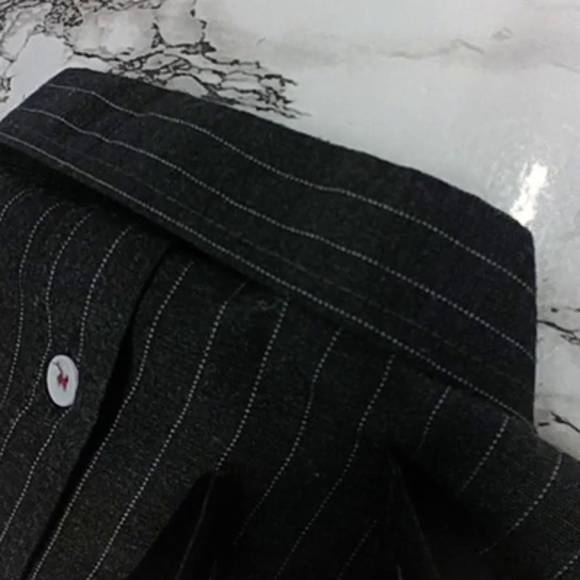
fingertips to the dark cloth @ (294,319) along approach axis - 1.7 cm
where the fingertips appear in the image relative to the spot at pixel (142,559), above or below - above
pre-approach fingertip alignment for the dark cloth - 0.1 cm left; 3.3 cm up
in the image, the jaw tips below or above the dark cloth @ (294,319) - below
